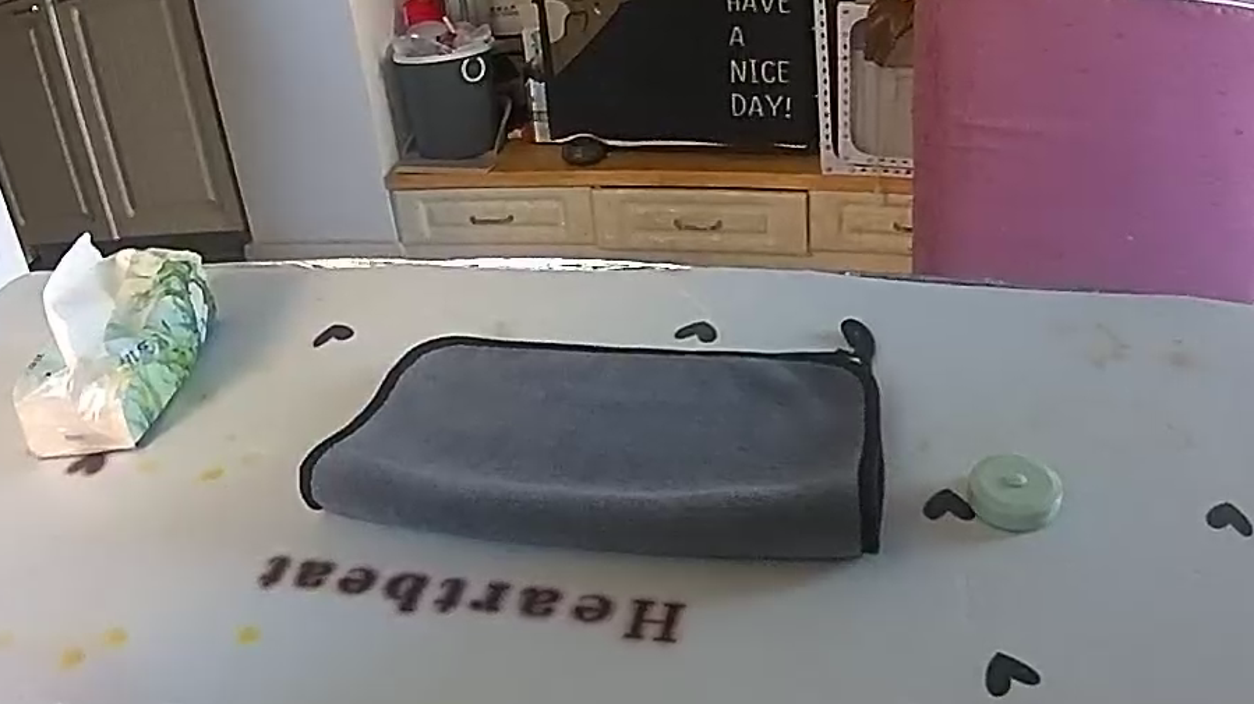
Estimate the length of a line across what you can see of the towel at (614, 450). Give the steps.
True span ≈ 30.6 cm
Opposite edges: (302, 464), (881, 439)
Span in pixels = sqrt((881 - 302)^2 + (464 - 439)^2) = 580 px
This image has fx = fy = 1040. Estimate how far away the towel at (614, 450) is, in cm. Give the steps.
Depth = focal length * true span / span in pixels = 1040 * 30.6 / 580 = 54.9 cm
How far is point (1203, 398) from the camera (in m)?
0.54
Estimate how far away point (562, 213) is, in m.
2.33
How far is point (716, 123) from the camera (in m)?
2.17
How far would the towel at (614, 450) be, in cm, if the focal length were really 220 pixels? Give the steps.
Depth = focal length * true span / span in pixels = 220 * 30.6 / 580 = 11.6 cm
